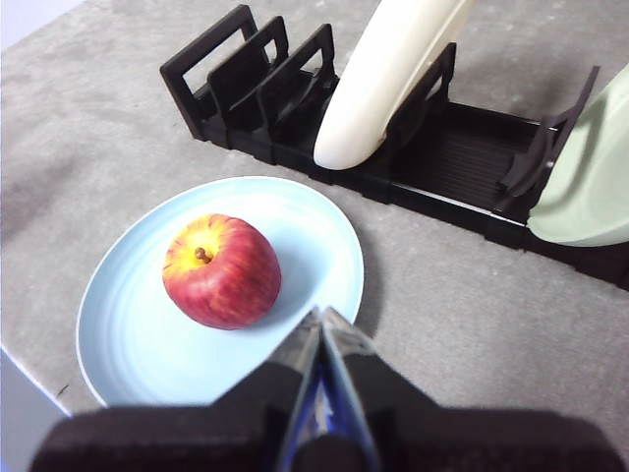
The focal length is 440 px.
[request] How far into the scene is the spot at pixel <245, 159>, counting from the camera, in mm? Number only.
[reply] 411
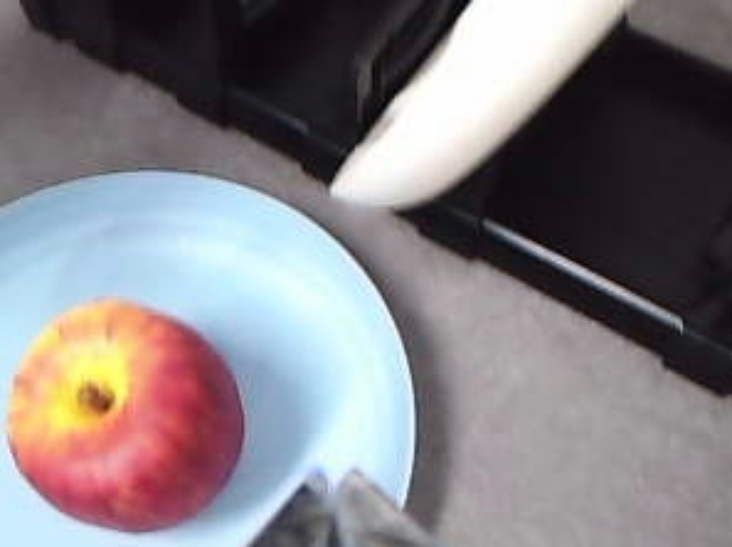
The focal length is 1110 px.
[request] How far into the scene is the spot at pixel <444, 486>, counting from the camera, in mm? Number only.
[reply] 371
